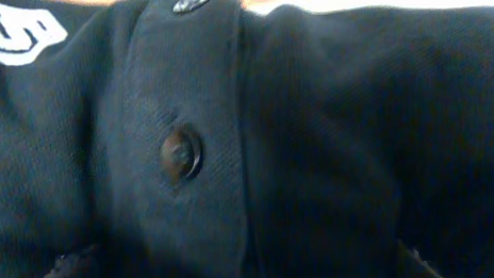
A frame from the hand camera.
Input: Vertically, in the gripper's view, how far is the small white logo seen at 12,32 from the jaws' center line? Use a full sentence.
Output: To line the gripper up with the small white logo seen at 12,32 in its own frame, it must move 0.057 meters up.
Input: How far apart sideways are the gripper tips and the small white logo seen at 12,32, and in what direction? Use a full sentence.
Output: Compared with the fingertips, the small white logo seen at 12,32 sits off to the side by 0.061 meters left.
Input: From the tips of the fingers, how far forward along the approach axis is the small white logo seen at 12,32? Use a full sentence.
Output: The fingertips would draw even with the small white logo seen at 12,32 after a forward move of 0.022 meters.
